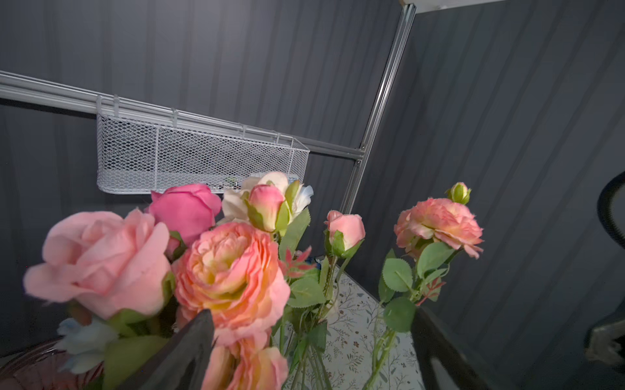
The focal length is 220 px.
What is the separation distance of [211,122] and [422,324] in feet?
1.662

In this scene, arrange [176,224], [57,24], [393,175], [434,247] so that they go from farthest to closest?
1. [393,175]
2. [57,24]
3. [434,247]
4. [176,224]

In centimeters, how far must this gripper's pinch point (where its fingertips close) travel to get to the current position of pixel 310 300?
17.4

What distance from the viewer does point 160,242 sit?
0.376 feet

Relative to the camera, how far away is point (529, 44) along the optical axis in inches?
21.71

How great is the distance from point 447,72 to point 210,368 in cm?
86.4

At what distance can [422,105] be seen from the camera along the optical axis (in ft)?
2.429

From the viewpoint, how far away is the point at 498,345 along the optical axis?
611 millimetres

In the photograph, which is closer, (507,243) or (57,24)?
(57,24)

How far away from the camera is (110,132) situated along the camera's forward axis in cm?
36.1

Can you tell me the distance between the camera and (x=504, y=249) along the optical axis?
597 mm

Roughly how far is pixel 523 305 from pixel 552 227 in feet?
0.668

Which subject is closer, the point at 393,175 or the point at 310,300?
the point at 310,300

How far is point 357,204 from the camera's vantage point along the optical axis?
93.8 centimetres

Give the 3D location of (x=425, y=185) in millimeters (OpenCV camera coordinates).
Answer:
(380, -32, 738)

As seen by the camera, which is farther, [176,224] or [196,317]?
[176,224]

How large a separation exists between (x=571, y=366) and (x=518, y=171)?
0.448 m

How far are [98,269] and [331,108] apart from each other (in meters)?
0.697

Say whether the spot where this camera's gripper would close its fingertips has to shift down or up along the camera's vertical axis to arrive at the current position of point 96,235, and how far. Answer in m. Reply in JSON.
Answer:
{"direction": "up", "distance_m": 0.032}

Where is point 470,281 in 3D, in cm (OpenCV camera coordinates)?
(47.1, 24.1, 65.6)

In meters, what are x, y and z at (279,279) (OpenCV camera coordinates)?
(-0.019, 0.046, 0.126)

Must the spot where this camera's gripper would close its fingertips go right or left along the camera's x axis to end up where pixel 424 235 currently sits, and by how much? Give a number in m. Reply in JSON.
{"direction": "right", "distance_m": 0.120}

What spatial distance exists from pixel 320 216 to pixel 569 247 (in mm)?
690

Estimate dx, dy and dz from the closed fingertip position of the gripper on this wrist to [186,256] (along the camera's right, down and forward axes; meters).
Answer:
(-0.071, -0.019, 0.030)

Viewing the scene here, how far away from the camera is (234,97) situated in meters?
0.508

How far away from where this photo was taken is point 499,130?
1.960 ft

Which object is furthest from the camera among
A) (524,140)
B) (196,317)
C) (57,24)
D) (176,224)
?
(524,140)
